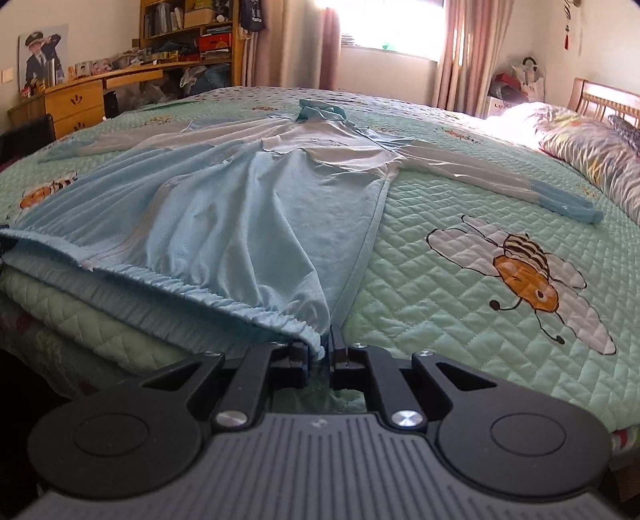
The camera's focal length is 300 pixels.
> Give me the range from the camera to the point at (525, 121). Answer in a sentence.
That's 40.5 inches.
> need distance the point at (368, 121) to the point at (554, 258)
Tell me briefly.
Roughly 23.1 inches.
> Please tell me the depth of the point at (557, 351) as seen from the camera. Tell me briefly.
About 5.5 inches.
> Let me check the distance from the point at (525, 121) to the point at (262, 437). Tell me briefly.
Roughly 60.0 inches in a straight line.
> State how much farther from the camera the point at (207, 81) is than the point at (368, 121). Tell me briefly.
Estimated 47.9 inches.
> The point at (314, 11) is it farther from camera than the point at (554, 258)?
Yes
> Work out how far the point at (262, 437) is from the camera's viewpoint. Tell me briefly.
About 2.0 inches.
